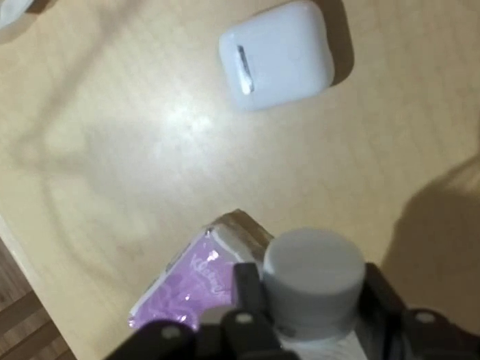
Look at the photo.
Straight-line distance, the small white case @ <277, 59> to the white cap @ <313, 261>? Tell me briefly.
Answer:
Roughly 12.0cm.
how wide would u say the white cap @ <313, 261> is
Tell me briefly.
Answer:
The white cap @ <313, 261>: about 3.0cm.
